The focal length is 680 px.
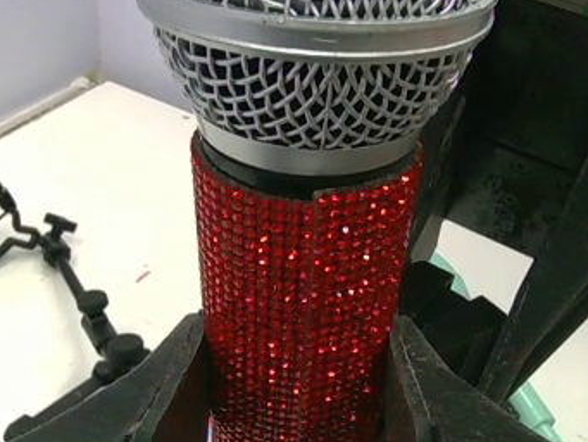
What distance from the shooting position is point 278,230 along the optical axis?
104 millimetres

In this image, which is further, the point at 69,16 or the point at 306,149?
the point at 69,16

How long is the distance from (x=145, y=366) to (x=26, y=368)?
45.7cm

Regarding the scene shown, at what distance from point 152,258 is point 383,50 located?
58.4cm

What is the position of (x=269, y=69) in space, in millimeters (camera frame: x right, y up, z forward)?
(-3, 19, 86)

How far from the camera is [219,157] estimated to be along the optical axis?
0.340 feet

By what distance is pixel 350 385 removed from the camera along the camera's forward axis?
0.410 feet

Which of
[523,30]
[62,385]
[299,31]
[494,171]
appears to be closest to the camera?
[299,31]

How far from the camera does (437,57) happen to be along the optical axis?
0.291 feet

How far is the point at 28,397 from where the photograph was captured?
1.644ft

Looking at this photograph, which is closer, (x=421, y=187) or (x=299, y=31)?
(x=299, y=31)

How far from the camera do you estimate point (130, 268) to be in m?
0.631

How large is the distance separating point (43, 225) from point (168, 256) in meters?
0.122

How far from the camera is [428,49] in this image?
8.7cm

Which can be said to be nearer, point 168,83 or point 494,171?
point 494,171

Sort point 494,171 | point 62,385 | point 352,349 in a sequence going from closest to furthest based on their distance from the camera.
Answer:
1. point 352,349
2. point 494,171
3. point 62,385

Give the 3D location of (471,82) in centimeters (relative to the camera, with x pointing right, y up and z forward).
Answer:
(5.0, 3.9, 18.7)

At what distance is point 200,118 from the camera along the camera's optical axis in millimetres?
102

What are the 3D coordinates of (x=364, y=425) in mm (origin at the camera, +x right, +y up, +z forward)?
(14, -42, 135)

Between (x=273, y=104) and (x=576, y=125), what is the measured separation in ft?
0.392

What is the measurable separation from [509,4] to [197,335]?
0.110m

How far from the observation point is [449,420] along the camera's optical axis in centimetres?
8.6

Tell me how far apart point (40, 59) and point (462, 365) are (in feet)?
2.507
